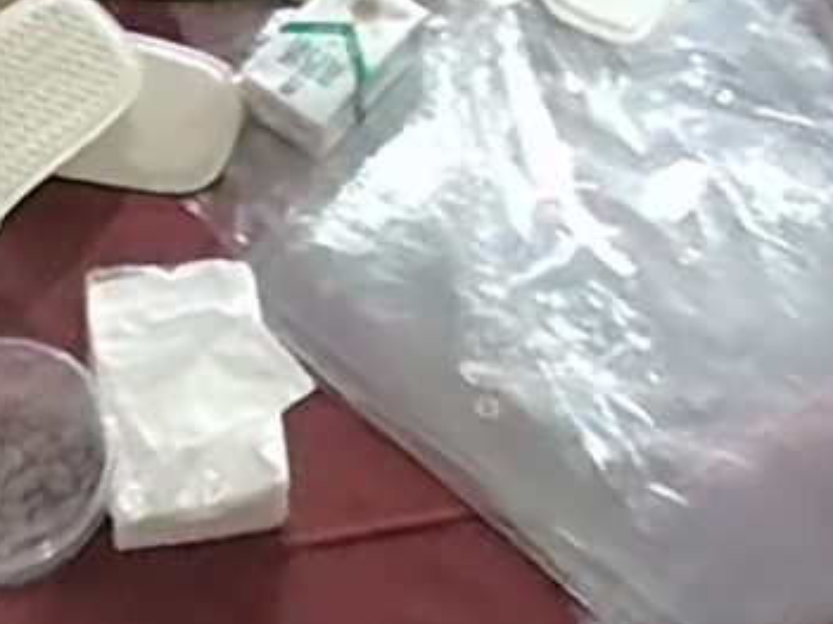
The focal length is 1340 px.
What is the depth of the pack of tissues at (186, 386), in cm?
69.7
